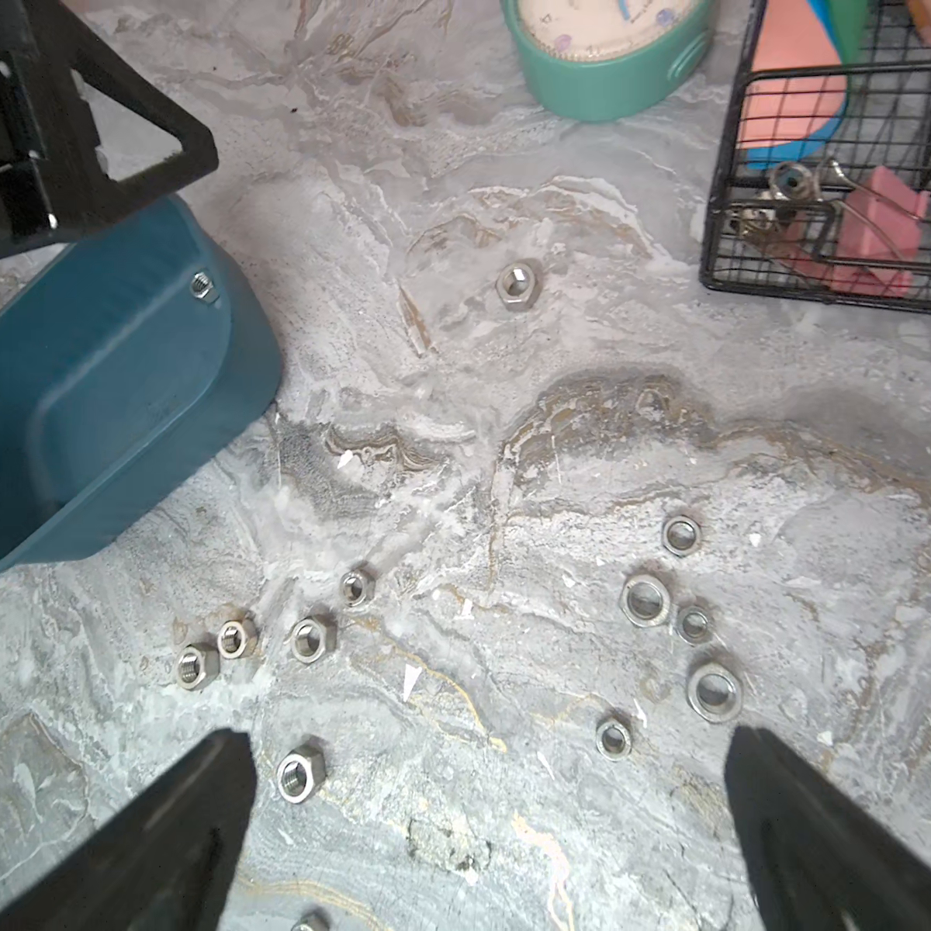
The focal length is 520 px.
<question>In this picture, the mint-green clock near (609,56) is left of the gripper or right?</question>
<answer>right</answer>
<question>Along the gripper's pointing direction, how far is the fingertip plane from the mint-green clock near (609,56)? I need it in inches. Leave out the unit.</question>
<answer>11.8</answer>
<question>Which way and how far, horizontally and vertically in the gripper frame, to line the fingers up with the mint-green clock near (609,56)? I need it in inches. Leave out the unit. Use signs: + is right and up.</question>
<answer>[2.5, 5.8]</answer>
